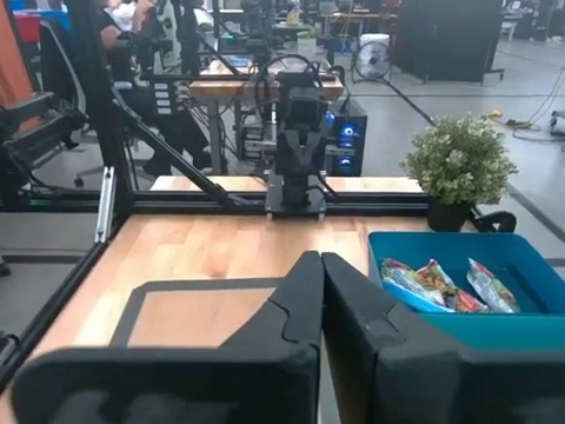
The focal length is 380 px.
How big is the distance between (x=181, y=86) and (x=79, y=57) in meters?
1.44

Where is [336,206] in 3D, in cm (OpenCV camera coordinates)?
(11.3, -1.2, 80.4)

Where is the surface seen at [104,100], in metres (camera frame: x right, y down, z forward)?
(-0.328, -0.205, 0.695)

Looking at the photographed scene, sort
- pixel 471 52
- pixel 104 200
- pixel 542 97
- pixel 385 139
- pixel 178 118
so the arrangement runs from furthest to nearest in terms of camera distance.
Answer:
pixel 471 52
pixel 542 97
pixel 385 139
pixel 178 118
pixel 104 200

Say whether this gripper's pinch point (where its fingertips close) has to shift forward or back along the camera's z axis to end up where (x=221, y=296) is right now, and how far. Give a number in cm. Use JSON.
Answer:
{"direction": "forward", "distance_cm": 48.1}

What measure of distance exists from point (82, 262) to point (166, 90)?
5.199ft

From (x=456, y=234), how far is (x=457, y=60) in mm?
5578

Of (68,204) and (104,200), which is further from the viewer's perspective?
(68,204)

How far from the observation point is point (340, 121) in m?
2.71

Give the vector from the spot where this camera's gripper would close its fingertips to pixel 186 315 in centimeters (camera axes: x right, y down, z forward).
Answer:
(-15.2, 13.3, 44.7)

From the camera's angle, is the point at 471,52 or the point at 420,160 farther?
the point at 471,52

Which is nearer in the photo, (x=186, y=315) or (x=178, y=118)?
(x=186, y=315)

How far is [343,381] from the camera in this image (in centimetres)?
8.6

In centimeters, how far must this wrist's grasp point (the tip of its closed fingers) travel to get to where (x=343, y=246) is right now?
60.5

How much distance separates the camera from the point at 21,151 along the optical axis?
779 mm

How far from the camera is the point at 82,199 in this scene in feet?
2.73

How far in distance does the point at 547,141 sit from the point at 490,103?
1.19 m

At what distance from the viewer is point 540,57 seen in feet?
18.33

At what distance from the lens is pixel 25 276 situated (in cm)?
189.6

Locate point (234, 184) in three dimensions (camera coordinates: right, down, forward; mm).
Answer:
(-114, -67, 912)

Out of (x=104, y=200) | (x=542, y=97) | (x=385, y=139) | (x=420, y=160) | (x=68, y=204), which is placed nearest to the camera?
(x=420, y=160)

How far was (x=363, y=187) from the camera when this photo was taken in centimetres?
89.2

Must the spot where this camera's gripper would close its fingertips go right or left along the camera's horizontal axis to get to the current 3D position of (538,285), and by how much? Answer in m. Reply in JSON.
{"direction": "right", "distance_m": 0.370}

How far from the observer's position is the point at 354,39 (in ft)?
18.00

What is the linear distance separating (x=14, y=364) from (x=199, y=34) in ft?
6.27

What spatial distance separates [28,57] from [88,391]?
13.057 feet

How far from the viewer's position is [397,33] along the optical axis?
220.13 inches
